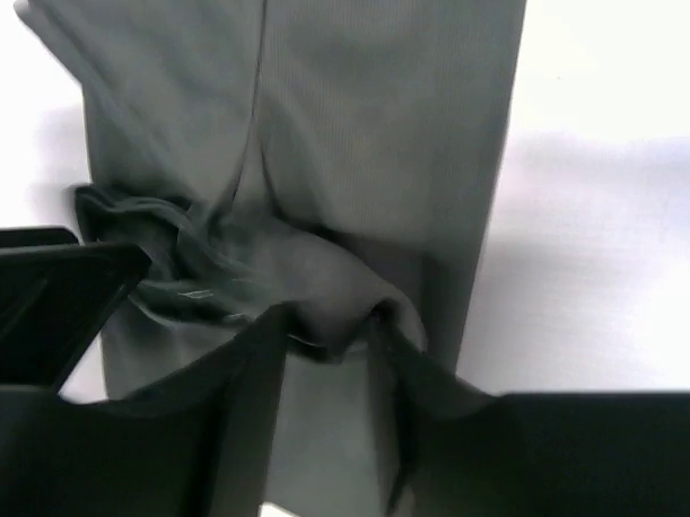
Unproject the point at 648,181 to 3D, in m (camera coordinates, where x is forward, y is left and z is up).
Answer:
(0.150, -0.104, 0.026)

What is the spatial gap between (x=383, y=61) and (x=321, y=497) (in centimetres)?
22.3

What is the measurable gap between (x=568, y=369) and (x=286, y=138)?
15.0cm

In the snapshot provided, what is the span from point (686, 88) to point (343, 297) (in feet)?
0.433

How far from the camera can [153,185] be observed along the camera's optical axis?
0.714ft

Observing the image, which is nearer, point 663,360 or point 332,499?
point 663,360

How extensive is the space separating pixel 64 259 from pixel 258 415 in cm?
9.1

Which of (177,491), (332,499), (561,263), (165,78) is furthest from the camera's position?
(332,499)

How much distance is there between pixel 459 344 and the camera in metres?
0.193

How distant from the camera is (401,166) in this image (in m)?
0.177

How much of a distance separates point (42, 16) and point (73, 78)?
31mm

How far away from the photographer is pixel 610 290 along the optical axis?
6.46 inches

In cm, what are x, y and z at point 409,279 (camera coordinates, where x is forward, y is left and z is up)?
(18.6, -2.7, -0.9)

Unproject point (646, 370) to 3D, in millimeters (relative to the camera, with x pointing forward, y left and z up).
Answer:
(167, -116, -43)

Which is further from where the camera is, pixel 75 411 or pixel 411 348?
pixel 411 348

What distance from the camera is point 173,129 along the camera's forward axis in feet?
0.673

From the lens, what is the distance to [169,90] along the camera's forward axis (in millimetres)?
203

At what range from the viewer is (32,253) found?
14.0 centimetres

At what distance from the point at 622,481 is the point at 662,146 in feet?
0.505

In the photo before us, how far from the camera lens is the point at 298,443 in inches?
9.28

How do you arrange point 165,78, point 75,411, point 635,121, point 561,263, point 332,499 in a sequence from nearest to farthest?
point 75,411 < point 635,121 < point 561,263 < point 165,78 < point 332,499

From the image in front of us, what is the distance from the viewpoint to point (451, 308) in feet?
0.617

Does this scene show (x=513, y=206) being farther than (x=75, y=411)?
Yes
